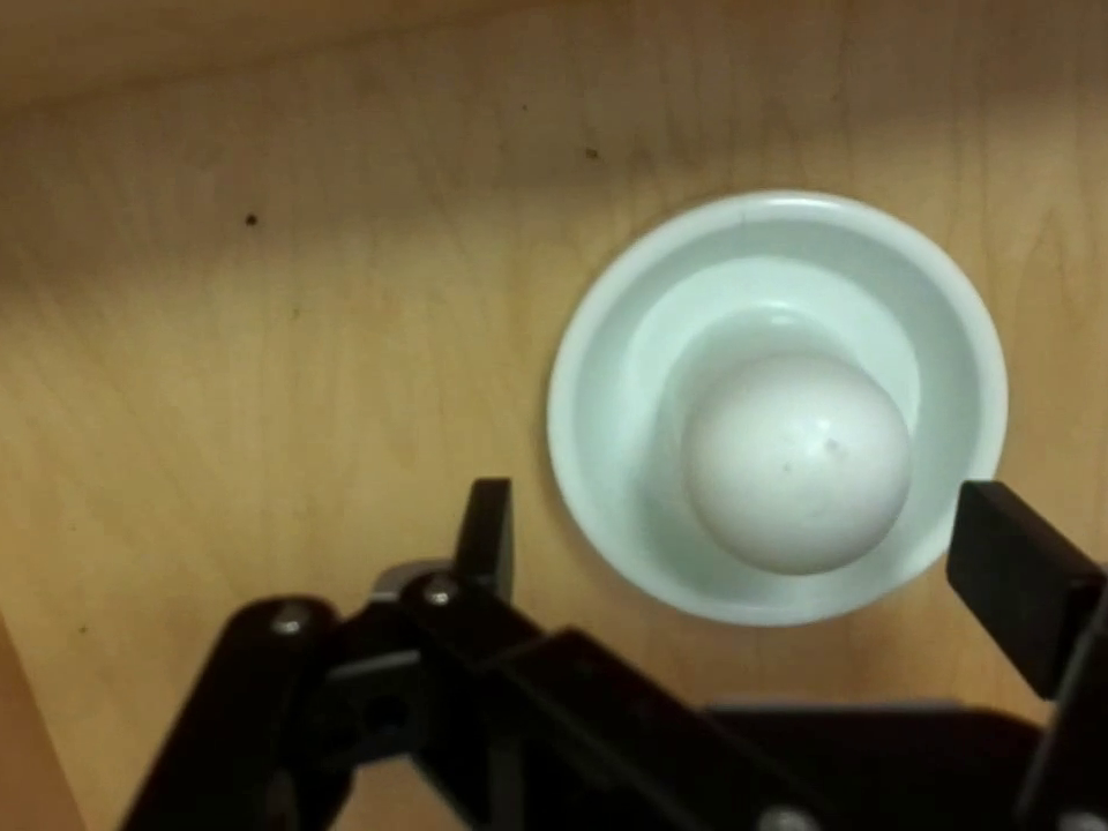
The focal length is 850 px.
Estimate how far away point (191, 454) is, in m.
0.221
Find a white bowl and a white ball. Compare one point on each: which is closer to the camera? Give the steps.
White bowl: pixel (786, 278), depth: about 19.3 cm
White ball: pixel (795, 462), depth: about 14.9 cm
Depths: 14.9 < 19.3
Closer: white ball
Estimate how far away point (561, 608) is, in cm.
22.8
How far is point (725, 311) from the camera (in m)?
0.197
